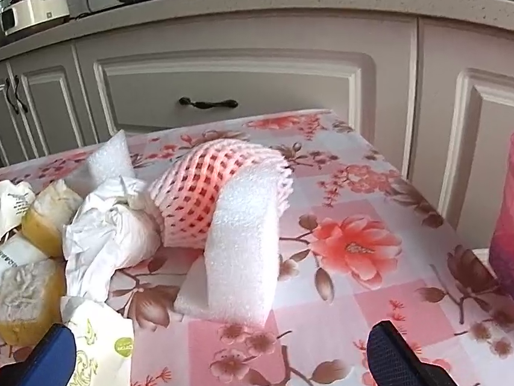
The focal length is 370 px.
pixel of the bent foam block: (x=236, y=251)
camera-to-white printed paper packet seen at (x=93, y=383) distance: 17.2 centimetres
